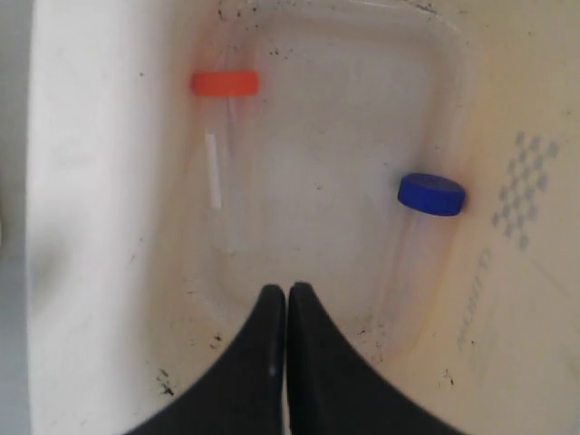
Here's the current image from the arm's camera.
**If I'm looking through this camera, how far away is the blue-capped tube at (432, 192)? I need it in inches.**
Maybe 9in.

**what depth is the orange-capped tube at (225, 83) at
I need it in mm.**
That's 233mm.

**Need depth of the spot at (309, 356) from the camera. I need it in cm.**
It's roughly 8cm from the lens.

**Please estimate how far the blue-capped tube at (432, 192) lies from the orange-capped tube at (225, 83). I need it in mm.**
Estimated: 122mm.

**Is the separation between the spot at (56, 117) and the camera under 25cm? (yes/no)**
Yes

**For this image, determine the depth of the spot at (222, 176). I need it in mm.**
That's 273mm.

